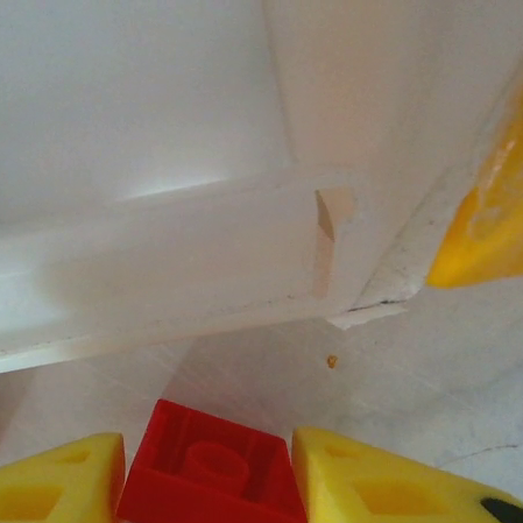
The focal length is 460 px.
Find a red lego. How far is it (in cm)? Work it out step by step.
Position in the image: (210, 466)
Opposite edges: (134, 457), (304, 512)
Size in pixels = √((304 - 134)² + (512 - 457)²) = 179 px
Actual size ≈ 3.1 cm
Distance = focal length · actual size / size in pixels = 460 · 3.1 / 179 = 8.0 cm
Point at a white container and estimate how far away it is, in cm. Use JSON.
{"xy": [64, 280], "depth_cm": 6.5}
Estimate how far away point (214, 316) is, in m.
0.072
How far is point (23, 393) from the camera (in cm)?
11.1
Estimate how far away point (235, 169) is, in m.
0.100
